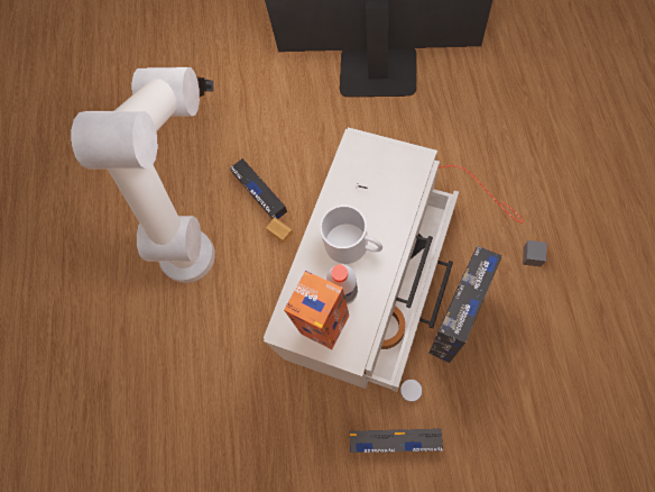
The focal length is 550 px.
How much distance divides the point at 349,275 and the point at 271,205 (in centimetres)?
48.8

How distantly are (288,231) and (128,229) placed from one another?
1.479 feet

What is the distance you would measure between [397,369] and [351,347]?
0.178 m

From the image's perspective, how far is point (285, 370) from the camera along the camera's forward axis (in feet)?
4.328

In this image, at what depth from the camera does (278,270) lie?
4.622 ft

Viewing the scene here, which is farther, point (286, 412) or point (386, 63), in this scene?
point (386, 63)

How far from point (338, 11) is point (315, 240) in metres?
0.612

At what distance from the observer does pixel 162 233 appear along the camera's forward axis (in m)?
1.229

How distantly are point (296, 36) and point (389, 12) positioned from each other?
256 millimetres

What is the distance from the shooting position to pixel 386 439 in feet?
3.976

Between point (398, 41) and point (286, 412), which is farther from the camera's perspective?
point (398, 41)

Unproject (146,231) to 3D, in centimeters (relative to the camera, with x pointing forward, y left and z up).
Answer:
(123.7, 41.0, 3.2)

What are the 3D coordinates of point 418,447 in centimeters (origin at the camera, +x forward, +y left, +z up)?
(120.0, -20.1, -44.2)

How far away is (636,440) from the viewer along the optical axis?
1195 mm

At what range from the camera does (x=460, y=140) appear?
1.487 meters

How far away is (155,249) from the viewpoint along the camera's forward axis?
1271 millimetres

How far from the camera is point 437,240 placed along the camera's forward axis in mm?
1294

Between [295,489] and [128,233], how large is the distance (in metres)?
0.791

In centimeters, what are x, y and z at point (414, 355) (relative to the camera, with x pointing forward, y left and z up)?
(130.2, -20.7, -26.0)

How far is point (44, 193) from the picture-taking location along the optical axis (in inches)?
61.22
